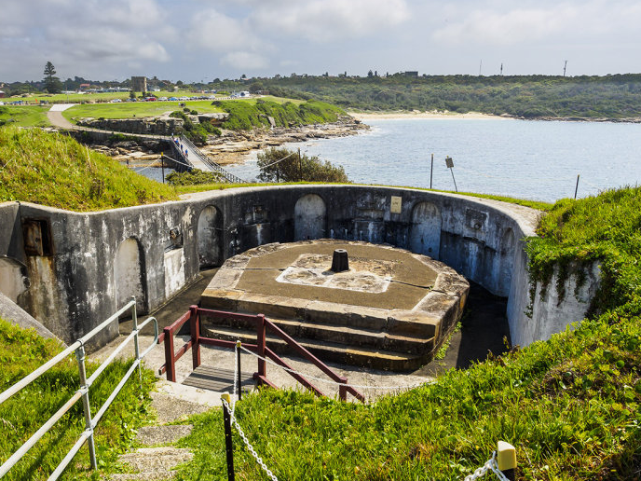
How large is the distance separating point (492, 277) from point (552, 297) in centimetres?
711

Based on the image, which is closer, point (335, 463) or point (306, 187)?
point (335, 463)

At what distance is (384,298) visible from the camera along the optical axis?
41.2 ft

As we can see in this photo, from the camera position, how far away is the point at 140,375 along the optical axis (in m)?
6.10

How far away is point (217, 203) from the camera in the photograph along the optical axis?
16932mm

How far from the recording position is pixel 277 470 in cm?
396

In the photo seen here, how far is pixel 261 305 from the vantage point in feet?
40.0

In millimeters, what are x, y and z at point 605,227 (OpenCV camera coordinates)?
(5227, -228, 9258)

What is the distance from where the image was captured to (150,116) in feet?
224

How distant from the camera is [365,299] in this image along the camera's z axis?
1246 centimetres

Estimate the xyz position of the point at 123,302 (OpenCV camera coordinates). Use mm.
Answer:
(-5336, 1677, 13035)

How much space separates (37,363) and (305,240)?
488 inches

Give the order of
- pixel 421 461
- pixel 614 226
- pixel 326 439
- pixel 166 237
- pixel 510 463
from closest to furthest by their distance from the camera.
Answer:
pixel 510 463, pixel 421 461, pixel 326 439, pixel 614 226, pixel 166 237

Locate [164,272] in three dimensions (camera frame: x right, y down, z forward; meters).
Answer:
(-4.61, 0.95, 14.27)

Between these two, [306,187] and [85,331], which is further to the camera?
[306,187]

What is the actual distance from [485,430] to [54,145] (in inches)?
505

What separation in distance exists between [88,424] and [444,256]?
51.8 feet

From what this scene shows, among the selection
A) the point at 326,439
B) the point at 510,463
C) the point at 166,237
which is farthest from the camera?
the point at 166,237

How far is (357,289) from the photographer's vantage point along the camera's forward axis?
42.9 ft

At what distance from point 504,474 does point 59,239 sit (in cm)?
1050

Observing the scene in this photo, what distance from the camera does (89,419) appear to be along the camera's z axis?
4.14 meters

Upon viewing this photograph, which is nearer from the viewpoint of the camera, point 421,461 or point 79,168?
point 421,461

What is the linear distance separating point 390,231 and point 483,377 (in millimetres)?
14139
